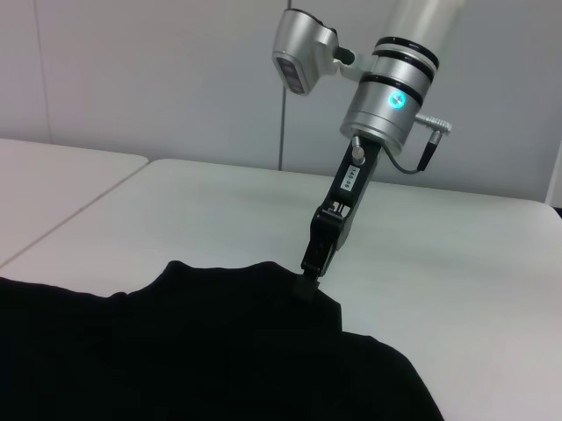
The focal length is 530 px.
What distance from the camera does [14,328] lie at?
0.411 meters

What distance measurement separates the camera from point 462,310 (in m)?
0.472

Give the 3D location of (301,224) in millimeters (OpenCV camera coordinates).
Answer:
(31, 13, 624)

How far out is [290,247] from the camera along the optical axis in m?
0.566

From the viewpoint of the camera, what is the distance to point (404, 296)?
0.490 meters

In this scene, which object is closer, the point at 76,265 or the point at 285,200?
the point at 76,265

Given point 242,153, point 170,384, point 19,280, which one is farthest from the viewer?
point 242,153

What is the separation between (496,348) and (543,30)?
43.5cm

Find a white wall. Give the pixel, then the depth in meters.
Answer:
[158,70], 0.767 meters

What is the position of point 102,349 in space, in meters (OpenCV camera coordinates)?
(-0.125, 0.099, 0.390)

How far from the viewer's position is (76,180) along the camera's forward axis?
0.710m

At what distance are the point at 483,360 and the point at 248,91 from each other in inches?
19.24

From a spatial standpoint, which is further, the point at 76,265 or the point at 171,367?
the point at 76,265

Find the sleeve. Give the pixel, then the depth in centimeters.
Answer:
(378, 373), 37.8 centimeters

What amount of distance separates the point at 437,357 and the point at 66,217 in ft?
1.382

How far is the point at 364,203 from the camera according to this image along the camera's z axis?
0.693 metres

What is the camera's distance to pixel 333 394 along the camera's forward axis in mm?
358

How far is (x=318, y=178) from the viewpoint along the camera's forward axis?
0.772 meters
